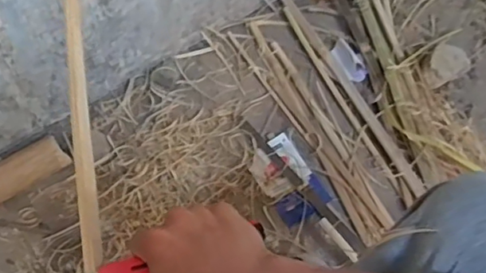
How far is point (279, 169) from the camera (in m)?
0.934
